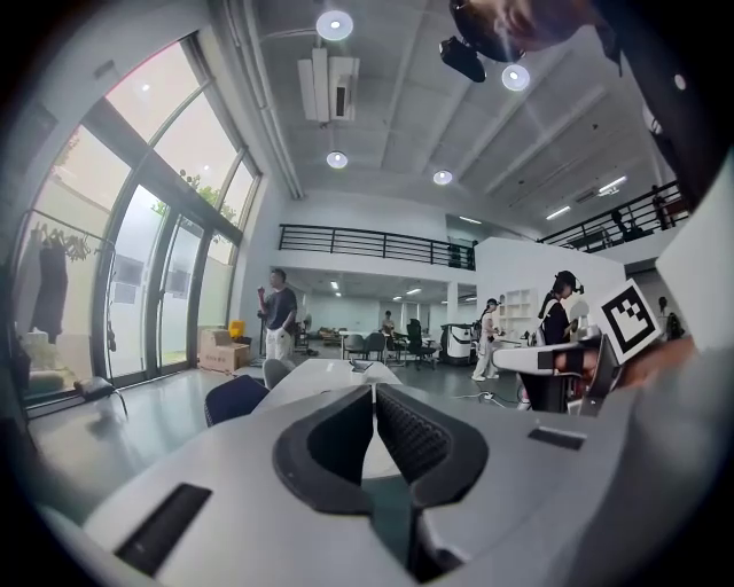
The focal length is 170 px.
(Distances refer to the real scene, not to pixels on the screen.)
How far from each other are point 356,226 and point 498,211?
5.611 m

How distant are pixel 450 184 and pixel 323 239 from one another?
16.139 feet

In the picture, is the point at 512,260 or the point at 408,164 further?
the point at 408,164

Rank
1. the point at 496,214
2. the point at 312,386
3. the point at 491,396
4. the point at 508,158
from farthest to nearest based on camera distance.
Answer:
the point at 496,214
the point at 508,158
the point at 491,396
the point at 312,386

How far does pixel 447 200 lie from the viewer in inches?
208.53

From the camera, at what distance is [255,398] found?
632mm

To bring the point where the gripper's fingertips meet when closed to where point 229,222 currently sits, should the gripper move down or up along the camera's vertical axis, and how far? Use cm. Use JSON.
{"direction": "up", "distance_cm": 153.3}

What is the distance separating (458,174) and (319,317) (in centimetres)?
764.8

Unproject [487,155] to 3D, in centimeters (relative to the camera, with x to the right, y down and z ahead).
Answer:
(360.0, -431.6, 380.2)

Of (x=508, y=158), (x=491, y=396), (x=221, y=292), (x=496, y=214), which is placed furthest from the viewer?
(x=496, y=214)

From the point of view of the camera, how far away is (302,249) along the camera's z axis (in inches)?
190.29

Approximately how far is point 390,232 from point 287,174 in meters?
3.435

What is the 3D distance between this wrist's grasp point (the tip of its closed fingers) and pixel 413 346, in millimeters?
4259

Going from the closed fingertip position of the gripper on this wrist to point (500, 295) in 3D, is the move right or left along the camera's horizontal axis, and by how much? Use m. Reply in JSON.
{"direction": "right", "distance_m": 3.420}

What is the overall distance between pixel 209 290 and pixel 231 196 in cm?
203.6

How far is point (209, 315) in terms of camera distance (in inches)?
99.57

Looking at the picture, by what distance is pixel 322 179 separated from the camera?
496.7 cm

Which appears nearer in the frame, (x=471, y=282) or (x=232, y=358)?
(x=232, y=358)

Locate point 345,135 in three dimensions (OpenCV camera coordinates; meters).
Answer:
(-0.682, -4.463, 3.769)

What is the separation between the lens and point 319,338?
7211mm

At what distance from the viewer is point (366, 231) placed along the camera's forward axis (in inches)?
196.24

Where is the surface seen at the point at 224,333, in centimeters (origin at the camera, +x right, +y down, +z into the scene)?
(-254.0, 64.8, 245.2)

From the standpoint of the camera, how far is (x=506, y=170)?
4.078 metres

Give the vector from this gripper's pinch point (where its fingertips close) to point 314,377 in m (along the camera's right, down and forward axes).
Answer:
(-0.359, 0.466, 0.897)

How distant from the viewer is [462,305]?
22.374 ft

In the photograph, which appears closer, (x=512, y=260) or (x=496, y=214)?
(x=512, y=260)

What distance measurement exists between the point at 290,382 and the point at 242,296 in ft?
10.851
